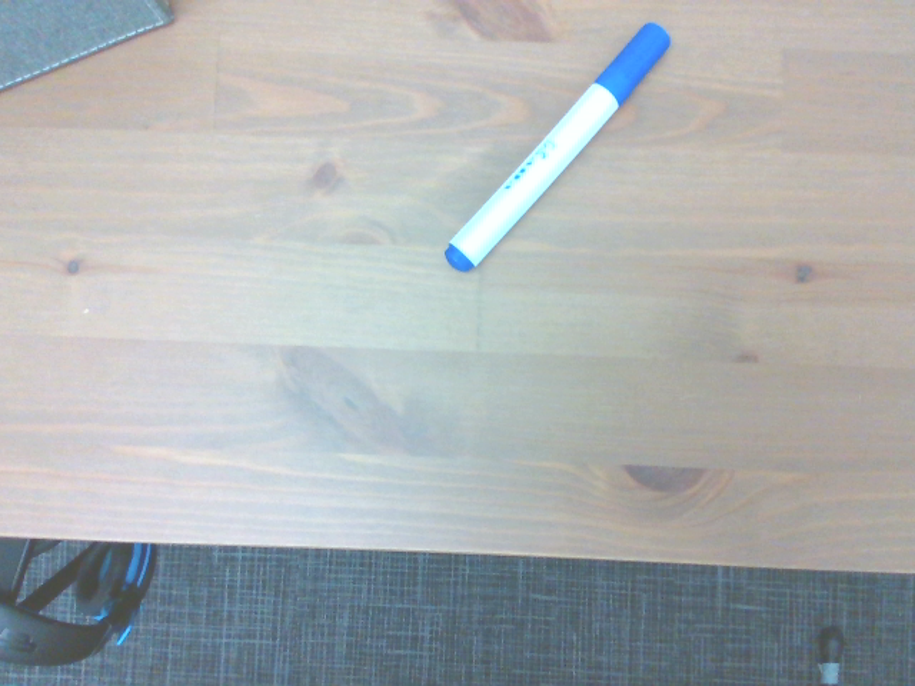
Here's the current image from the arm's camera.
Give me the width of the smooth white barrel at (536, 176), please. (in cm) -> approx. 1.6 cm
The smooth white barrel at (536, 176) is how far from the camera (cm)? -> approx. 37.9 cm
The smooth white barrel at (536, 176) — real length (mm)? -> approx. 142 mm
